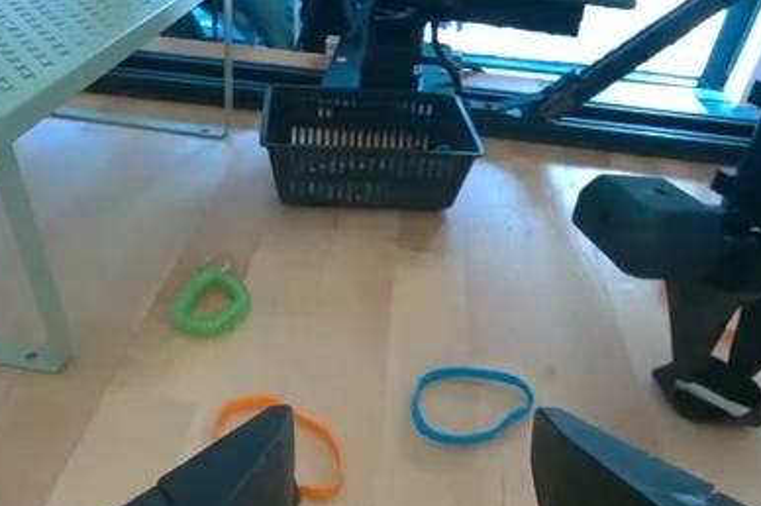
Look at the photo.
Input: What's the approach distance from the fingertips to the black basket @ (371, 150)? (in m) Use a full sentence.
Output: Projected onto the approach axis, the distance from the fingertips to the black basket comes to 0.355 m.
